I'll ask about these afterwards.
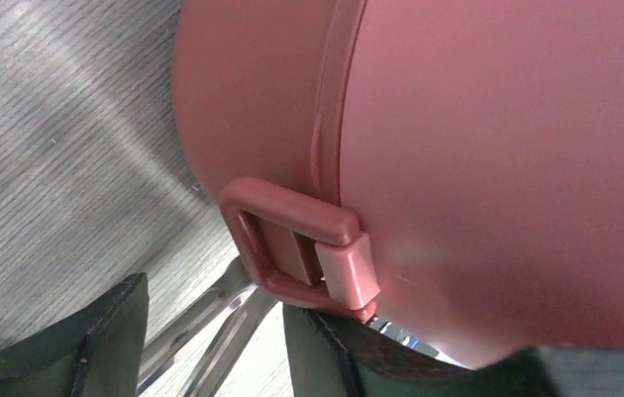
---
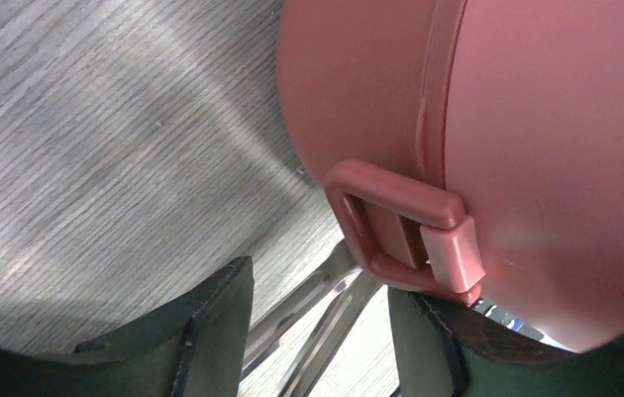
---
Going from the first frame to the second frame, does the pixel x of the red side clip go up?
yes

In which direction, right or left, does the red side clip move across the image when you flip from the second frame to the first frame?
left

